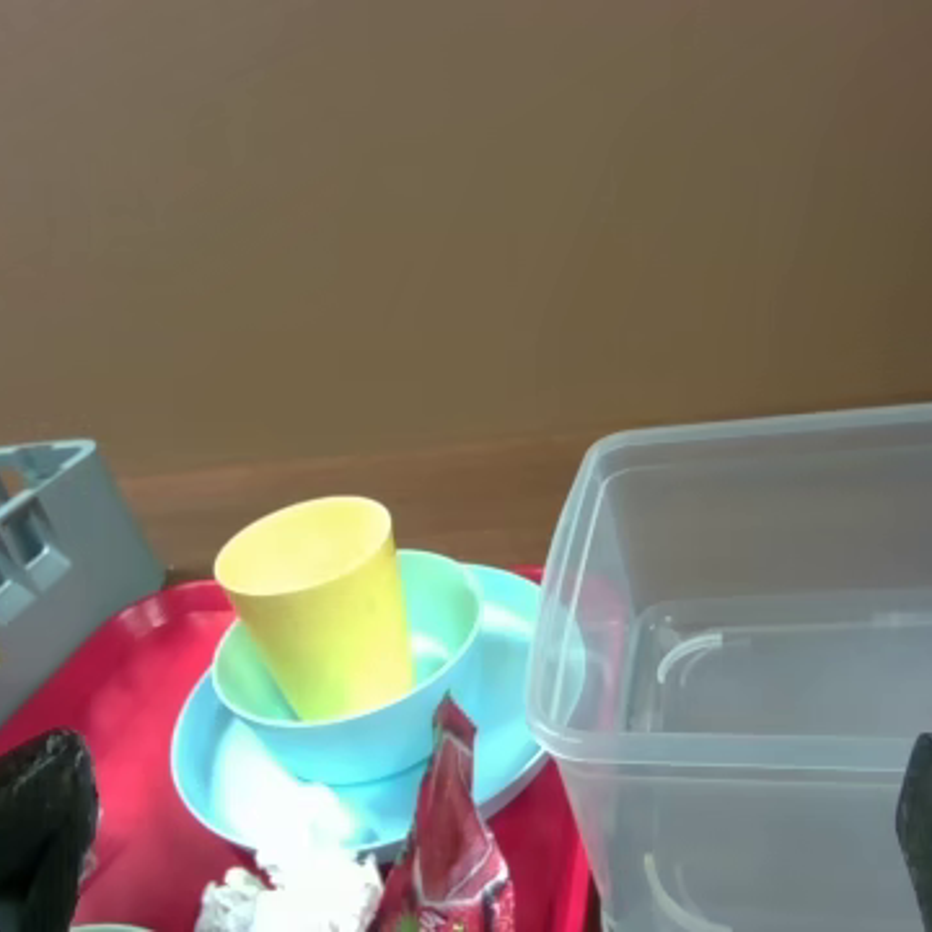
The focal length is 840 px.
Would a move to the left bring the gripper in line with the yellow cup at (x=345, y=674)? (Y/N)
Y
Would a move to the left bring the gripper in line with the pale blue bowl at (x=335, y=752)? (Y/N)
Y
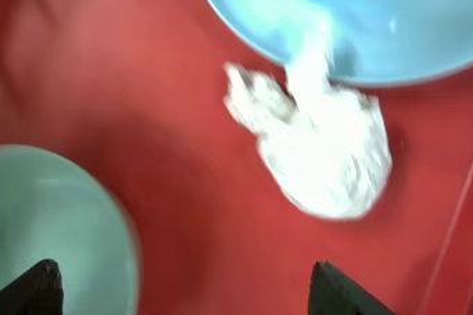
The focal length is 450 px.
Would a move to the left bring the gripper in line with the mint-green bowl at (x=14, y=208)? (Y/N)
Y
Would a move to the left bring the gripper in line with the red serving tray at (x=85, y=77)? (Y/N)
Y
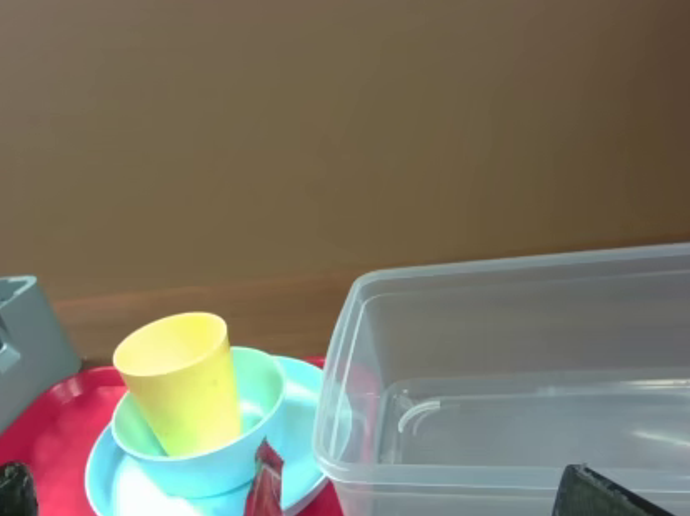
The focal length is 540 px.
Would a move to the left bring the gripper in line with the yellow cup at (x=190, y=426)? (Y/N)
Y
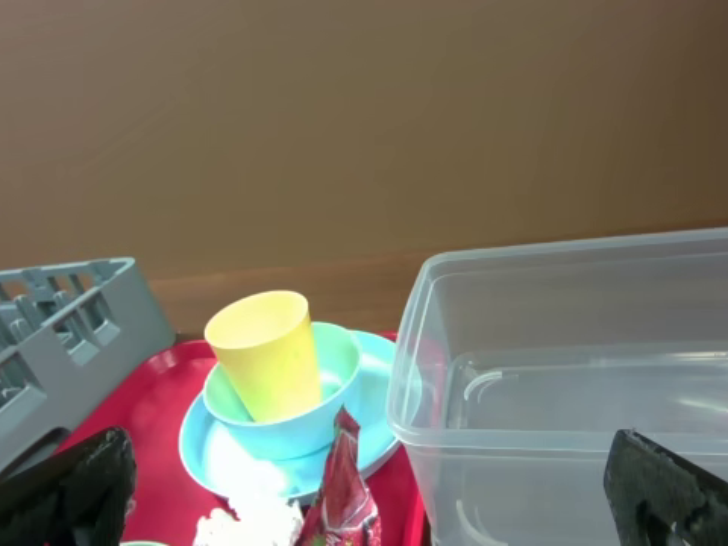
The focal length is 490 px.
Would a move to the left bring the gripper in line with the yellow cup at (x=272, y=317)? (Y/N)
Y
